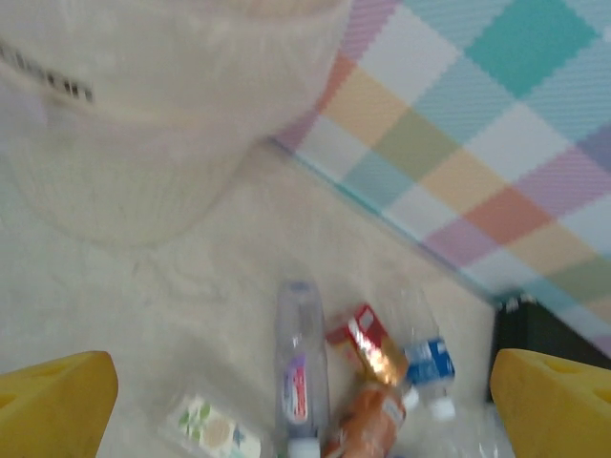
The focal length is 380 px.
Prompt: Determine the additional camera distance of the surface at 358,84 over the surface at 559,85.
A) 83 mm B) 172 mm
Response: A)

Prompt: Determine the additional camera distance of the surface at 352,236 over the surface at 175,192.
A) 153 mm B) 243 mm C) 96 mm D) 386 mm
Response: B)

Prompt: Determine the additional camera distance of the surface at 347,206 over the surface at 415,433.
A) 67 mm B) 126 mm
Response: B)

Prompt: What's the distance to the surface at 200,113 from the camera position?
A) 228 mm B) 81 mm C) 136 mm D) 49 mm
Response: A)

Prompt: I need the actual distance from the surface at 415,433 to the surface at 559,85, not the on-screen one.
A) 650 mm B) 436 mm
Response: B)

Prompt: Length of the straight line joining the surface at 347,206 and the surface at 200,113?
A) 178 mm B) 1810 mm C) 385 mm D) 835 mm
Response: C)

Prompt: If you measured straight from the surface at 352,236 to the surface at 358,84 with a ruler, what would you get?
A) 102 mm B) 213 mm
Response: B)

